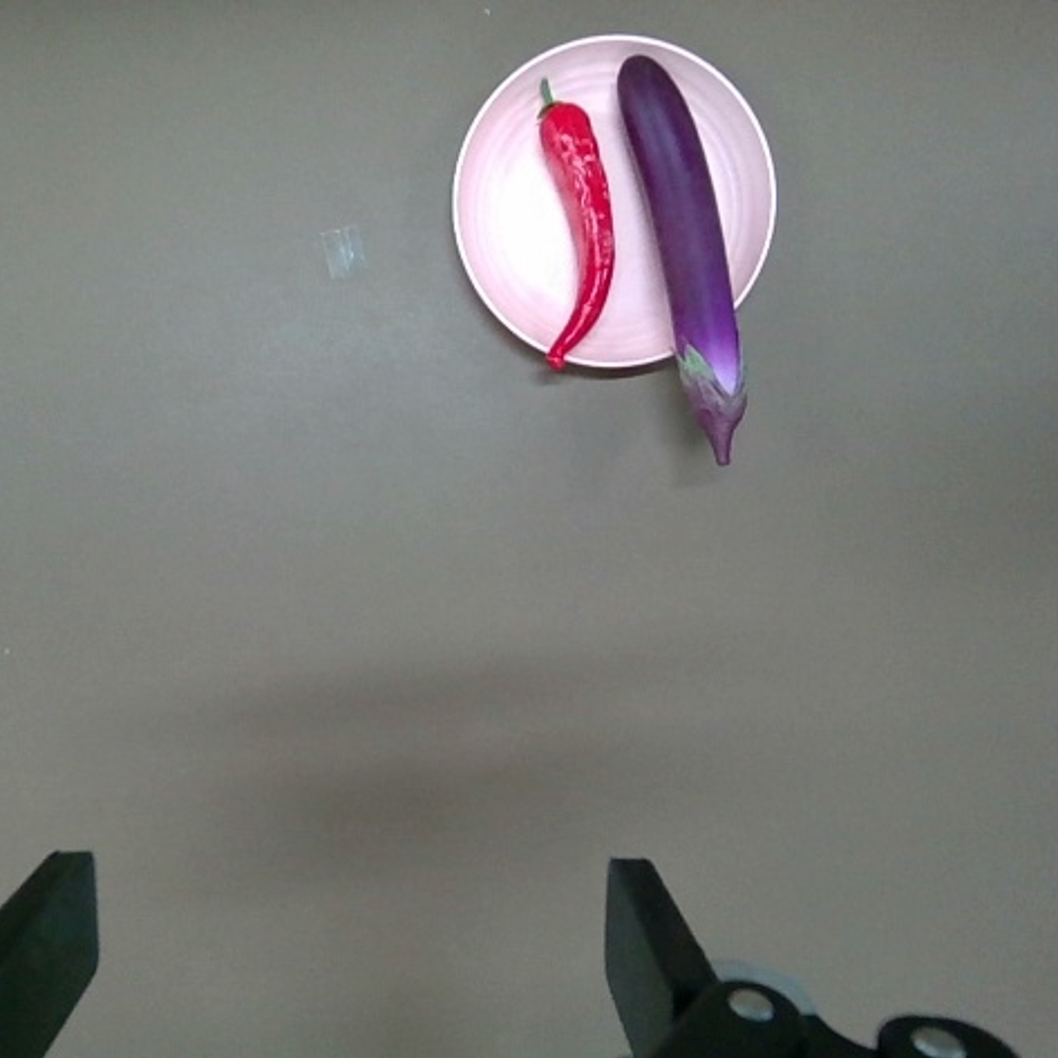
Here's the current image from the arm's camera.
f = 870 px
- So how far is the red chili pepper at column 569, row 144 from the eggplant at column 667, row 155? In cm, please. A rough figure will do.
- 6 cm.
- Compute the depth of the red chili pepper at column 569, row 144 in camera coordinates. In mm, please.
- 519 mm.
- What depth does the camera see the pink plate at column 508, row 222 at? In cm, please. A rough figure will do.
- 55 cm.
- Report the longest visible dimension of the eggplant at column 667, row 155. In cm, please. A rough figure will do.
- 24 cm.
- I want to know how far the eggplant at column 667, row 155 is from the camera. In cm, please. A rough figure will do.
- 51 cm.
